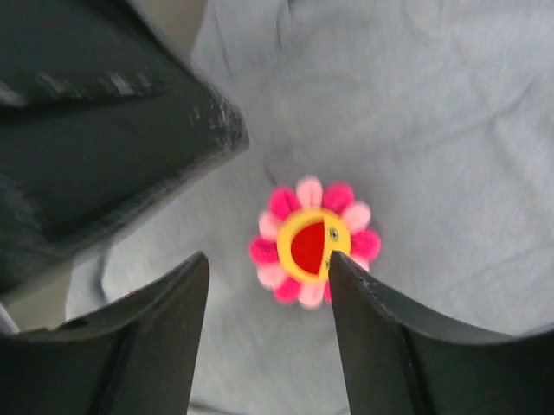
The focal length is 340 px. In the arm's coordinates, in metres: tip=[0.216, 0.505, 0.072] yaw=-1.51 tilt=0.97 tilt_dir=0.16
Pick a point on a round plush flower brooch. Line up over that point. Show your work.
Round plush flower brooch: at (310, 222)
Where the gripper would land: (277, 253)
Gap right in the picture ≈ 0.017 m
Gap up in the picture ≈ 0.017 m
Picture right, in the arm's axes = (cos(yaw), sin(yaw)) = (cos(-1.51), sin(-1.51)) = (0.061, -0.998)
Picture up, in the arm's axes = (-sin(yaw), cos(yaw)) = (0.998, 0.061)
Move = gap right × picture right + gap up × picture up = 0.017 × (0.061, -0.998) + 0.017 × (0.998, 0.061) = (0.018, -0.016) m
New position = tip + move = (0.216, 0.505) + (0.018, -0.016) = (0.234, 0.489) m
Distance to move = √(0.018² + (-0.016)²) = 0.024 m
Lined up before the move (within 0.02 m)? 0.024 ≥ 0.02, so no
